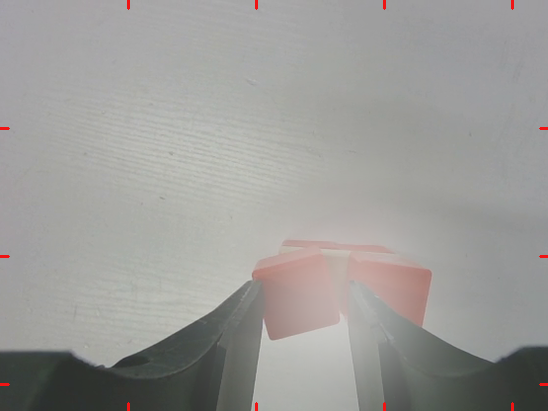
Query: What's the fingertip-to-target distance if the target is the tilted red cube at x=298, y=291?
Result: 0.2 cm
